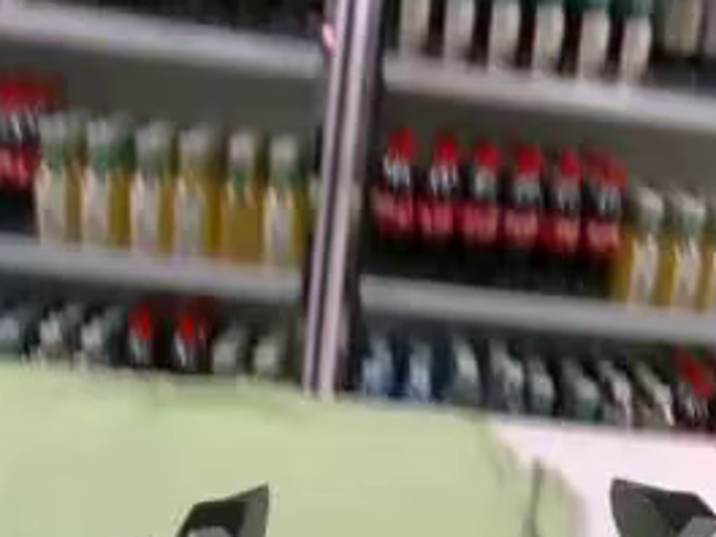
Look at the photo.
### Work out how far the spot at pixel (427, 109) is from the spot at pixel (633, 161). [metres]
0.42 metres.

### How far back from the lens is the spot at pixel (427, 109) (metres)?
1.70 metres.

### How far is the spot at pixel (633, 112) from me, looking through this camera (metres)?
1.43 metres.

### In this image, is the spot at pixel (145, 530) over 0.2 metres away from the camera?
Yes.

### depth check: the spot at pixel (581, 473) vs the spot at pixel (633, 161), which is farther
The spot at pixel (633, 161).

